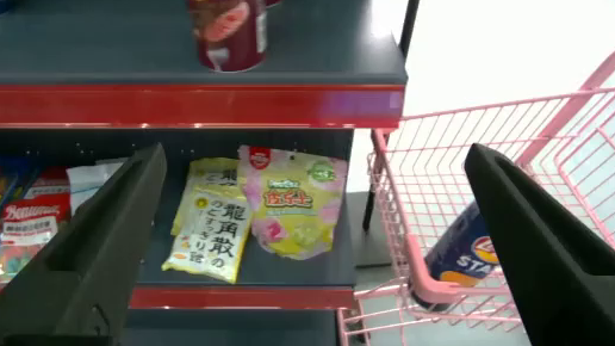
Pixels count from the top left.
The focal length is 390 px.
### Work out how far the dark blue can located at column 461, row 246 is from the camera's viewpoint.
45.7cm

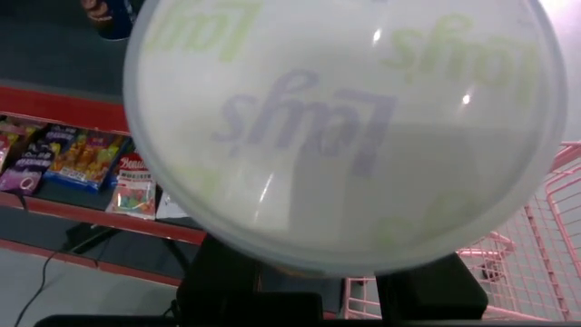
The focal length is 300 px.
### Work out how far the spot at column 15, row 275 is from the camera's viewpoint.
114.4cm

